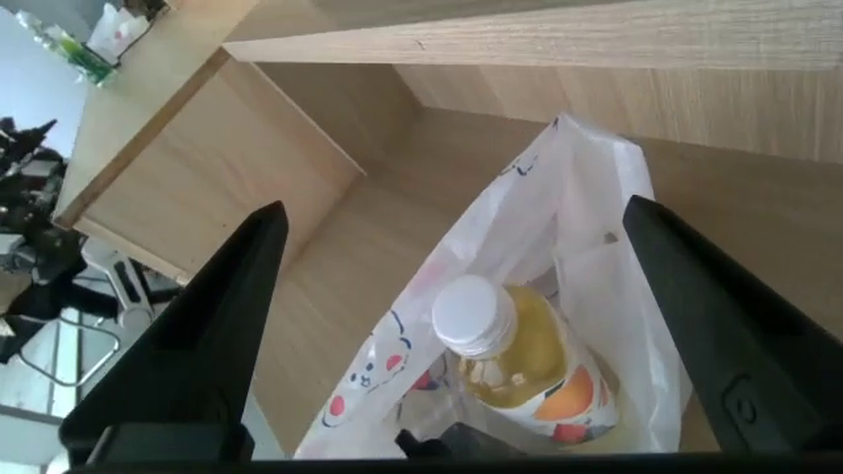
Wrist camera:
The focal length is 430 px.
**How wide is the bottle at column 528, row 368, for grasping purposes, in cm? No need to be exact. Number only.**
6

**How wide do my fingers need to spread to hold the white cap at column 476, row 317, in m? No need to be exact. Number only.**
0.04

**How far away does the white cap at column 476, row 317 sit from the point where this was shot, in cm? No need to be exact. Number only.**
20

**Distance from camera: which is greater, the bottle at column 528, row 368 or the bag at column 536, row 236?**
bag

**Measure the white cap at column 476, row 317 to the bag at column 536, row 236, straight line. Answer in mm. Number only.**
105

